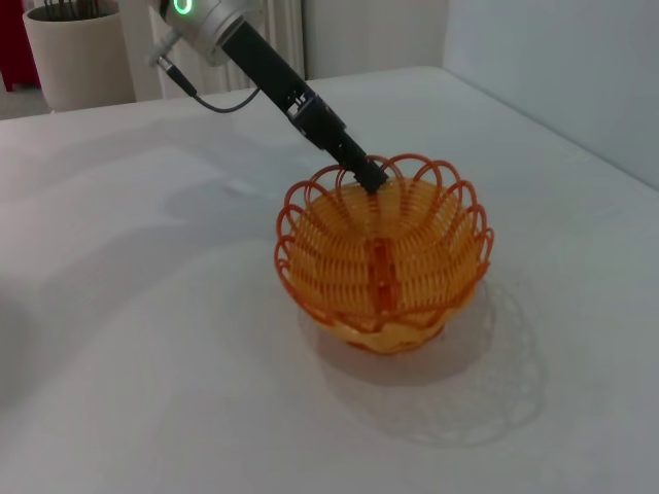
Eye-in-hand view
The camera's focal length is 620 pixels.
Tell me how far into the scene the point at <183, 418> sits, measured from the camera. Answer in m.
Estimated at 0.320 m.
Tell me how far it is between the plant pot @ <77, 51> and the point at <328, 290>. Answer in m.
I get 1.620 m.
If you stretched a string from the point at <350, 379> straight to the point at <535, 319>, how long would it be in m?
approx 0.124 m
From the camera, how far is the point at <473, 351> in m?
Roughly 0.359 m from the viewpoint.
